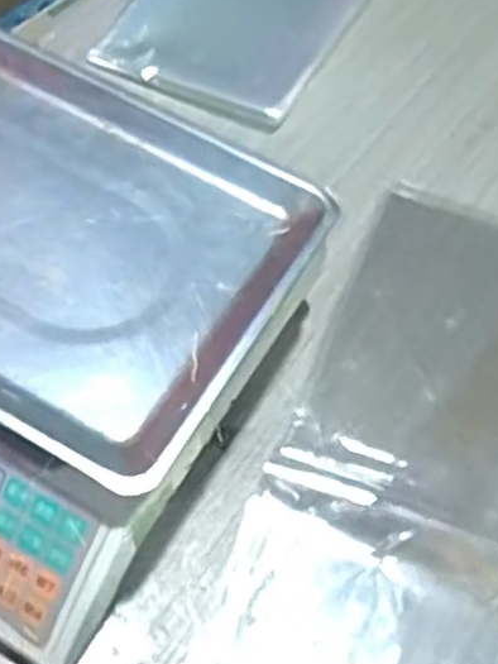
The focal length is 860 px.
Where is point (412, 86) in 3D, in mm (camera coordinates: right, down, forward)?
(152, -229, 814)

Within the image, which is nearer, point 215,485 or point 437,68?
point 215,485

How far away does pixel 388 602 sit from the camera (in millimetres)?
537

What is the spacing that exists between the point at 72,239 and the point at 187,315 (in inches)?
3.44

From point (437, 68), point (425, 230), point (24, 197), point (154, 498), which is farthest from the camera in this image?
point (437, 68)

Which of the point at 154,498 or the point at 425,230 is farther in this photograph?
the point at 425,230

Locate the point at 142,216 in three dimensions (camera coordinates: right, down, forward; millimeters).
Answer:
(-68, -73, 540)

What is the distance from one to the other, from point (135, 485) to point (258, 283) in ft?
0.488

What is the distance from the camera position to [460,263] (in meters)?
0.699

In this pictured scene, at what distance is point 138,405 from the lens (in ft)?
1.509

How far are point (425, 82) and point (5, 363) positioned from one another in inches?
20.65

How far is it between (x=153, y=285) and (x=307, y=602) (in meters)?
0.217

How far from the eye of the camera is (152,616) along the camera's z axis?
20.19 inches

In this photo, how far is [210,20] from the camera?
0.821 metres

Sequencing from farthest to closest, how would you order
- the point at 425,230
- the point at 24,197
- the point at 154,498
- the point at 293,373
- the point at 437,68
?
the point at 437,68, the point at 425,230, the point at 293,373, the point at 24,197, the point at 154,498

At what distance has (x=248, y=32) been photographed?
0.823 m

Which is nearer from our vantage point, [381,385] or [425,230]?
[381,385]

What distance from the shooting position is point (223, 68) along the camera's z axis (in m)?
0.778

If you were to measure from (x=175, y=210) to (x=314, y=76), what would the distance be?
1.034 ft

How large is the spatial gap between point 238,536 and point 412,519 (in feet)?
0.382

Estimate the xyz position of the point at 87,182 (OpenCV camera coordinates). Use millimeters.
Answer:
(-104, -96, 548)

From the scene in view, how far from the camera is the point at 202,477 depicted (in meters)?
0.574

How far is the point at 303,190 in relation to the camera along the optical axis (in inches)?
21.71
